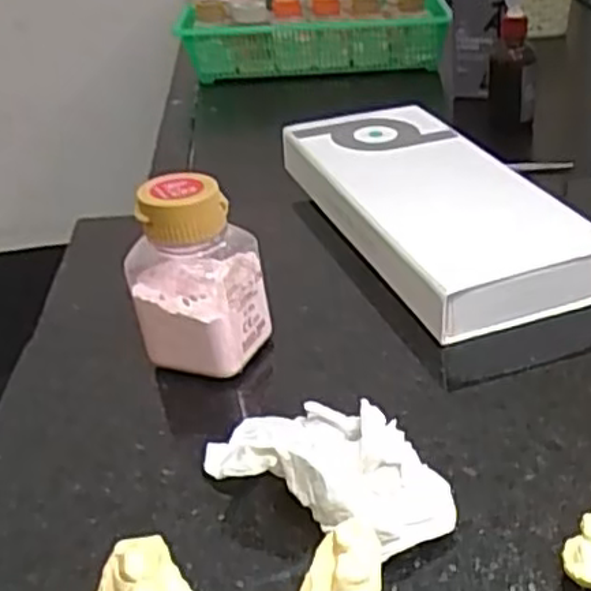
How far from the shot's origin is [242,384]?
12.96 inches

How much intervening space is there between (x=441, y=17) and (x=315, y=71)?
15.5cm

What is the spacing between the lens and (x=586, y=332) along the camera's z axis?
1.159 ft

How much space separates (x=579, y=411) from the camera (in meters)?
0.284

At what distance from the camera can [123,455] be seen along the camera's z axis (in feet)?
0.967

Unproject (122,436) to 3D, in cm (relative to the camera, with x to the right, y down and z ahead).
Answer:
(-6.2, 5.3, 30.4)

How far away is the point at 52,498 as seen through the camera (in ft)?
0.917

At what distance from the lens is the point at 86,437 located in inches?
12.12

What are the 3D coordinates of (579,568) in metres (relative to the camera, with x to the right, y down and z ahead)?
(0.081, 0.078, 0.209)

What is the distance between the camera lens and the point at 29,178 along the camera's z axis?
4.720ft

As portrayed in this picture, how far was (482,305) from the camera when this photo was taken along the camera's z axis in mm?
331

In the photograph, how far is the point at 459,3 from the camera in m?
0.848

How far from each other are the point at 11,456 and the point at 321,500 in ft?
0.411

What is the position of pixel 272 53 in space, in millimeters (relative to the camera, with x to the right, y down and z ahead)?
(-17, -264, 973)
